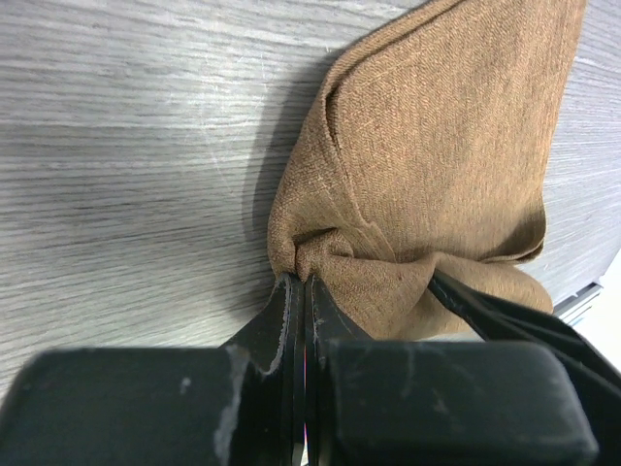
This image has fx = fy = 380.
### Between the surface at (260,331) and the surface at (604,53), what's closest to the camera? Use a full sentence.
Of the surface at (260,331) and the surface at (604,53), nearest the camera position is the surface at (260,331).

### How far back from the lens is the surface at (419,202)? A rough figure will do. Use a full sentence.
The distance from the camera to the surface at (419,202) is 190 millimetres.

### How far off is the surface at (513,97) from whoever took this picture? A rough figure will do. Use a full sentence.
The photo places the surface at (513,97) at a depth of 200 millimetres.

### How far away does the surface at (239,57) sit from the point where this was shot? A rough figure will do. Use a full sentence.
The surface at (239,57) sits 108 millimetres from the camera.

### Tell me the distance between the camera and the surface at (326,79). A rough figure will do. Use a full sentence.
The surface at (326,79) lies at roughly 125 millimetres from the camera.

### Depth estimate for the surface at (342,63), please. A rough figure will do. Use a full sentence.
Seen from the camera, the surface at (342,63) lies at a depth of 127 millimetres.

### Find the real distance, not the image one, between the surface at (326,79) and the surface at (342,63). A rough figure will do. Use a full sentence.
A straight line from the surface at (326,79) to the surface at (342,63) would be 9 millimetres long.

